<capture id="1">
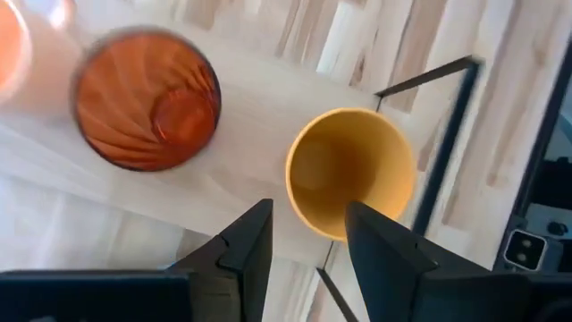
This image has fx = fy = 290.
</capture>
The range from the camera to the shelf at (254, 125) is 31.1 cm.
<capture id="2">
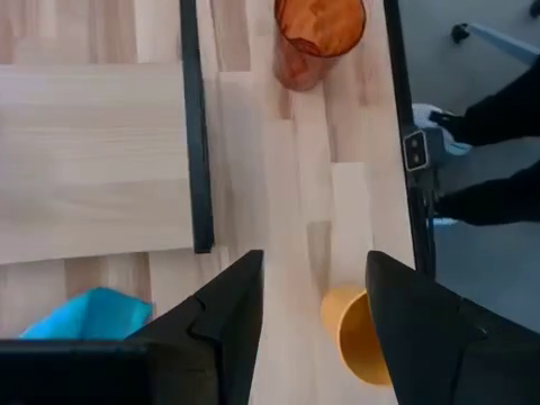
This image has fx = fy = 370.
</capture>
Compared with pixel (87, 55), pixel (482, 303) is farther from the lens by 91.6 cm.
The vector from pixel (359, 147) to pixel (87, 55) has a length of 34.1 cm.
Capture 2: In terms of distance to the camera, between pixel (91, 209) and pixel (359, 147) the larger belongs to pixel (359, 147).
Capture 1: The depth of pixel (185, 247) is 34.2 cm.
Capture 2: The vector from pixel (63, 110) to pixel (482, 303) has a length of 148.5 cm.
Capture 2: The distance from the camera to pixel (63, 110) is 38.6 cm.
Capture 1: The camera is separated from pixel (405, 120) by 37.0 cm.
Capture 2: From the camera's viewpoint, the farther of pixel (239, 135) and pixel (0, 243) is pixel (239, 135).
